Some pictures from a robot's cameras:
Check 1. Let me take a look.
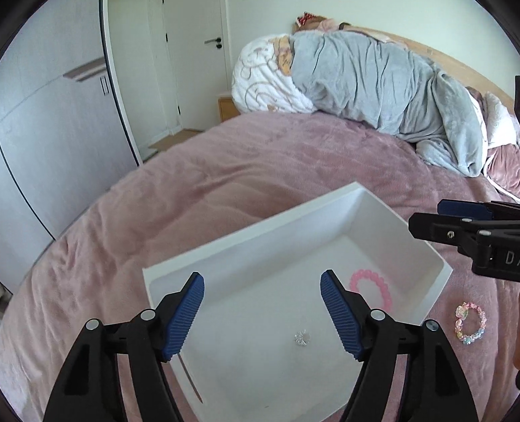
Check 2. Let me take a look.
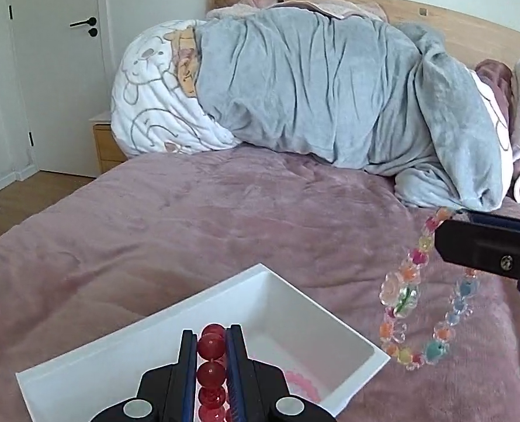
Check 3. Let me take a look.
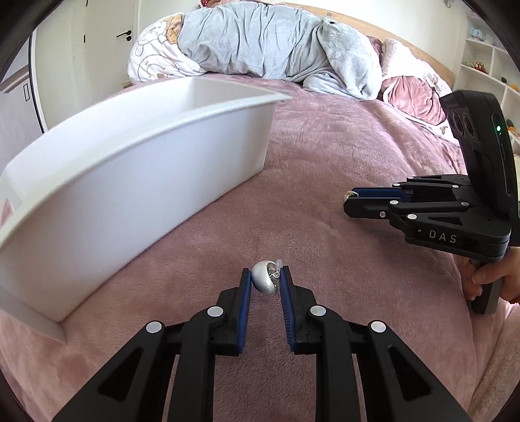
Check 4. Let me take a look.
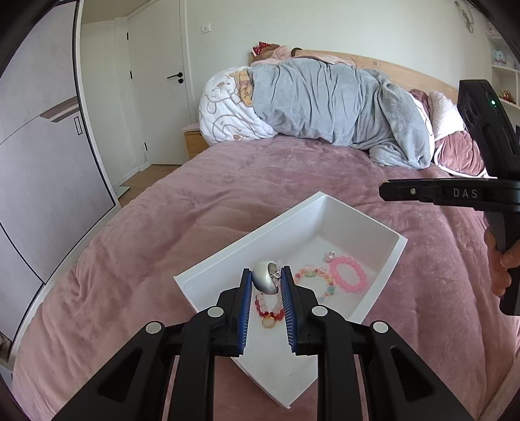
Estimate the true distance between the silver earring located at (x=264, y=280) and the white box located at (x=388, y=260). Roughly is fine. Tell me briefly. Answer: It comes to 21 centimetres.
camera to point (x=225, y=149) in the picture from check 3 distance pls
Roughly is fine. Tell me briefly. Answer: 15 centimetres.
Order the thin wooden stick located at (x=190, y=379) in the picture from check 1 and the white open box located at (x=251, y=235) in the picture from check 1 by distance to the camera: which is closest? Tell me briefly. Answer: Should be the thin wooden stick.
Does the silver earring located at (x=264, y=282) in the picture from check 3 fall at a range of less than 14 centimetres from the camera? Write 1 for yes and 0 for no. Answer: 1
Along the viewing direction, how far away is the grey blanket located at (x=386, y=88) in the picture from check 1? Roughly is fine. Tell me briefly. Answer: I'd say 56 centimetres.
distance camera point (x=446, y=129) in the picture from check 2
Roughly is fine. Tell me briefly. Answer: Depth: 71 centimetres.
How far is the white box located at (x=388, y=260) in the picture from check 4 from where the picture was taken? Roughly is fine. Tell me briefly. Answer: Maybe 23 centimetres.
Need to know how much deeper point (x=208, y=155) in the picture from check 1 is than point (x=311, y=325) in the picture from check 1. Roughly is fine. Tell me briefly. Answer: About 26 centimetres.
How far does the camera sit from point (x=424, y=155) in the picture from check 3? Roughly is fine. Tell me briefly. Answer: Roughly 28 centimetres from the viewpoint.
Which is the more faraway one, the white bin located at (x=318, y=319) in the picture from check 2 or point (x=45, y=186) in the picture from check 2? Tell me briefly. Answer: The farther one is point (x=45, y=186) in the picture from check 2.
